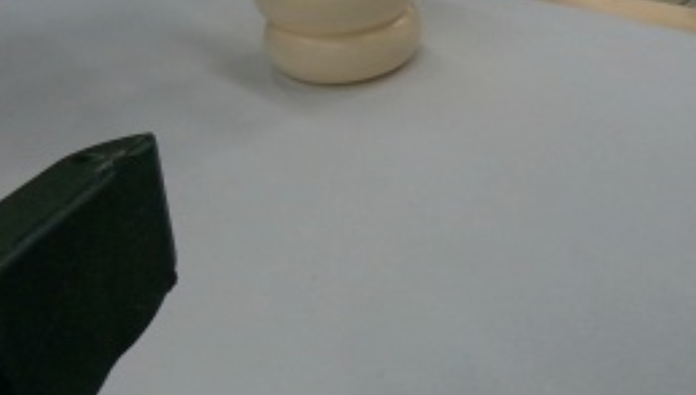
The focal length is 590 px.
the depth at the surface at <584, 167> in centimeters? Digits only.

26.3

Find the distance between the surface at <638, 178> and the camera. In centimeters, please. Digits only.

25.1

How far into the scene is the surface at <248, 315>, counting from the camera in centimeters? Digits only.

22.2

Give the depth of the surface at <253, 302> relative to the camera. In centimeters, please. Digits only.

22.8

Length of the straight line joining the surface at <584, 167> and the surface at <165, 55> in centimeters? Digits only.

30.6

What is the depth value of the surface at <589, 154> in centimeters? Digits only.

27.1

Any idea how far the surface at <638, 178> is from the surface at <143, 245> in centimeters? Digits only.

23.1

